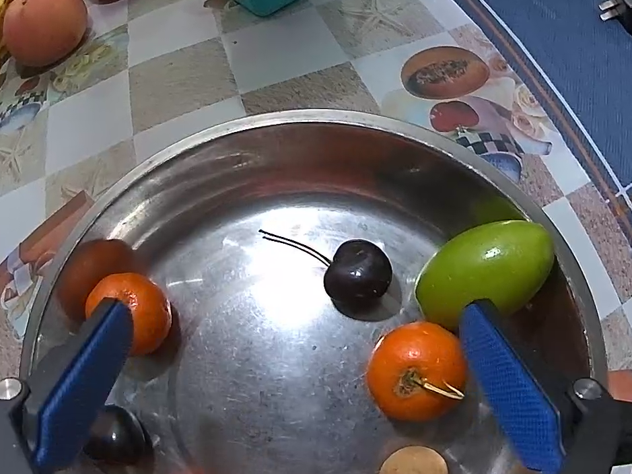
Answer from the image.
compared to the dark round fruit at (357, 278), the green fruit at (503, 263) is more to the right in this shot.
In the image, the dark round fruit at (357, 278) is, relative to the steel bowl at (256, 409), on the right.
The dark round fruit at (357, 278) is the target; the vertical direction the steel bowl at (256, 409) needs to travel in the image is up.
